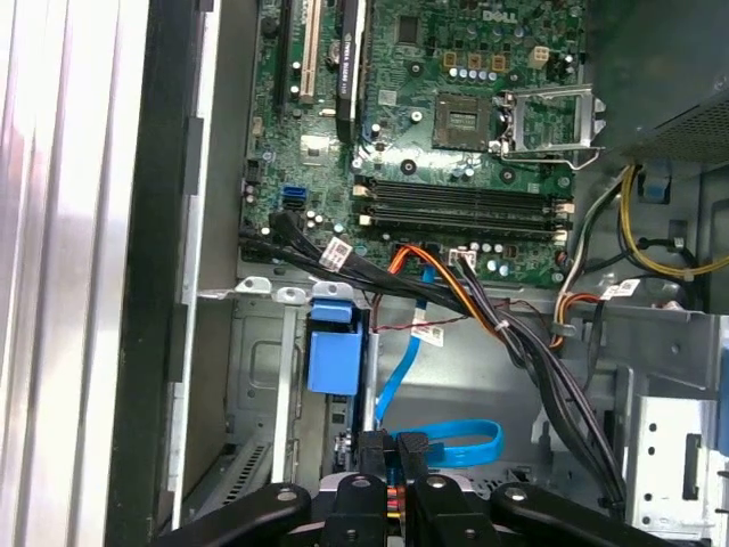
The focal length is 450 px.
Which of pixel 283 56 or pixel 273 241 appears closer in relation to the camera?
pixel 273 241

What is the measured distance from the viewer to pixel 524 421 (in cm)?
35.4

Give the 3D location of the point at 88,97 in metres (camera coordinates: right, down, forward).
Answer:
(-0.218, -0.145, 0.357)

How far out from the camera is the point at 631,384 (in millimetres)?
248

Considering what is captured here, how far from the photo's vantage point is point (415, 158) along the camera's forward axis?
340 mm

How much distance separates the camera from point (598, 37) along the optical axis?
335mm

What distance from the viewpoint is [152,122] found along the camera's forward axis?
0.586ft

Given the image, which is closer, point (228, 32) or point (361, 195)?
point (228, 32)

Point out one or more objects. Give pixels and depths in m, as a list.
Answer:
- green circuit board (456, 113): 0.339 m
- disk (335, 359): 0.195 m

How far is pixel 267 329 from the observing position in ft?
1.157

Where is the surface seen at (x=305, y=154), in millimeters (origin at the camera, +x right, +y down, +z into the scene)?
(-42, -93, 339)

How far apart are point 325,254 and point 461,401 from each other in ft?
0.564

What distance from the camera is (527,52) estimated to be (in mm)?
341

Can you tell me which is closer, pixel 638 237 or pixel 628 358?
pixel 628 358

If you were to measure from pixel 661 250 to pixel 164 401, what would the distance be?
1.184 feet

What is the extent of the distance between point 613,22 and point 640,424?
0.915 ft

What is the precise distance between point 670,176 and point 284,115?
300mm

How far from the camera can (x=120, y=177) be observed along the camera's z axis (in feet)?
1.166
